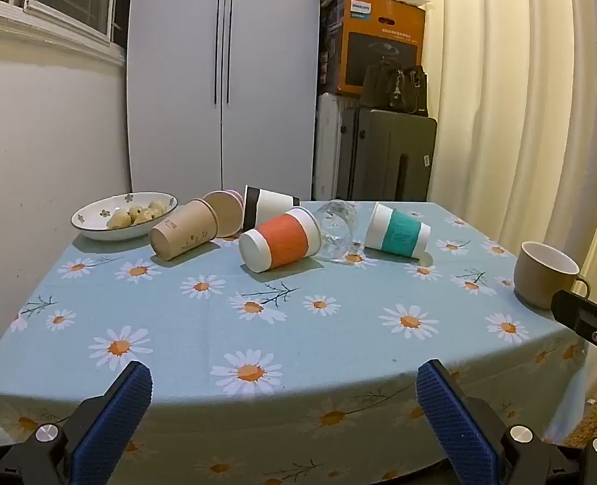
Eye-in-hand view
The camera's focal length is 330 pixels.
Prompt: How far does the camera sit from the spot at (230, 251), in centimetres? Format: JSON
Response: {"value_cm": 48}

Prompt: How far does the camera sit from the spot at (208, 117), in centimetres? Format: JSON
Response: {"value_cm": 160}

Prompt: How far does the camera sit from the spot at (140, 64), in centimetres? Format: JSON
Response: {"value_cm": 139}

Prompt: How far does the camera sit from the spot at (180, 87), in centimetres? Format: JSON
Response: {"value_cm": 150}

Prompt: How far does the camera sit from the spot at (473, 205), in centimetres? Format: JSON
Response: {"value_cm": 125}

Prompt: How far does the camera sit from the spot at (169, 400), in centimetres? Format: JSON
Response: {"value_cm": 23}

